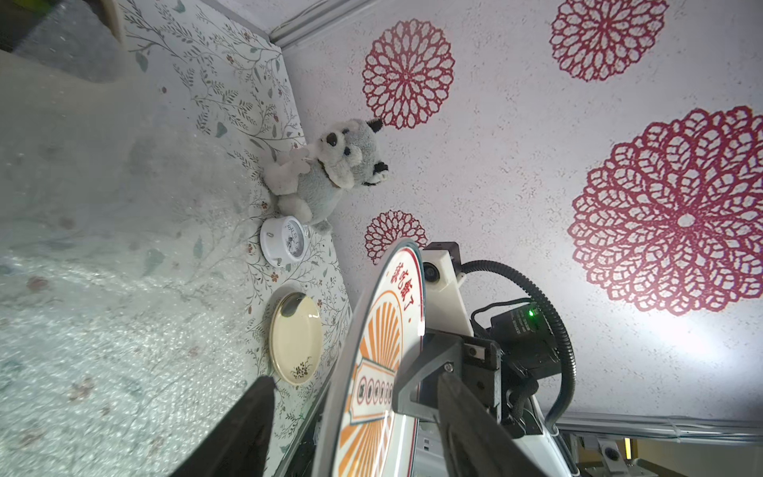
A gripper closing on the white alarm clock needs an opening of about eighty-six millimetres.
